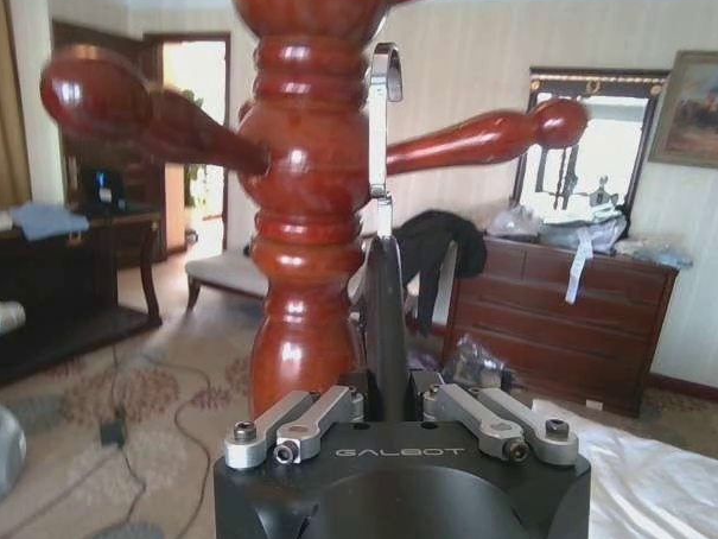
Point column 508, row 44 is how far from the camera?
3004mm
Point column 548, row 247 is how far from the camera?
2689mm
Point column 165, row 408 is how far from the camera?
2334mm
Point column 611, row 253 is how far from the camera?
2619mm
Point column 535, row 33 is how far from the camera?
2929mm
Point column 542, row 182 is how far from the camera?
3031mm
